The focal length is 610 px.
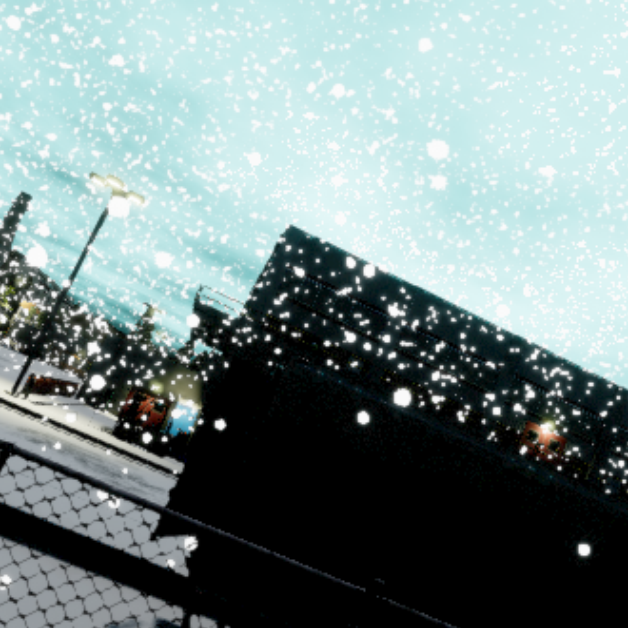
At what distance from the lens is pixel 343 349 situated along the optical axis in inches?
1462

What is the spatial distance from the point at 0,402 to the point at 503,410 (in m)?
29.0

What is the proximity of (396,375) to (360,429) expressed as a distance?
27.6 m

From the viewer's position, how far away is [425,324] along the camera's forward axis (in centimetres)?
3846

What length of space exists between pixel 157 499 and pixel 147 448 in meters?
9.94

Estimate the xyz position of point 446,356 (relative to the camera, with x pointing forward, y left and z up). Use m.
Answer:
(38.56, -8.31, -2.90)

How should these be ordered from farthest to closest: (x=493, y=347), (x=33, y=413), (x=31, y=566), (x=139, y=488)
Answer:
(x=493, y=347)
(x=33, y=413)
(x=139, y=488)
(x=31, y=566)

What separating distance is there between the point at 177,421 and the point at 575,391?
2627 centimetres

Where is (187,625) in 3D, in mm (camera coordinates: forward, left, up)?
(6426, 1386, -3425)

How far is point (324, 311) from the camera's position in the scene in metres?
37.4

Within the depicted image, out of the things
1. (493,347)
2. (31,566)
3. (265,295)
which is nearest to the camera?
(31,566)

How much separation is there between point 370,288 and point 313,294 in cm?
362

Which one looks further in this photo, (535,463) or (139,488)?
(139,488)

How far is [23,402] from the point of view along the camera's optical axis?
2403 centimetres

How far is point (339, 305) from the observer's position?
1482 inches

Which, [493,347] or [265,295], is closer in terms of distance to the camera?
[265,295]

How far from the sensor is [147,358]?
4237 centimetres

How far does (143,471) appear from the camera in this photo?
21.6 metres

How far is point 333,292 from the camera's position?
123 ft

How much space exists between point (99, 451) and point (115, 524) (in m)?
11.4

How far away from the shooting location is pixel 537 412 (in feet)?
129

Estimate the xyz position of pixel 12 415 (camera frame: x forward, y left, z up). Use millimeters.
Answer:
(20974, 10628, -3679)

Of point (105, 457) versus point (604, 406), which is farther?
point (604, 406)
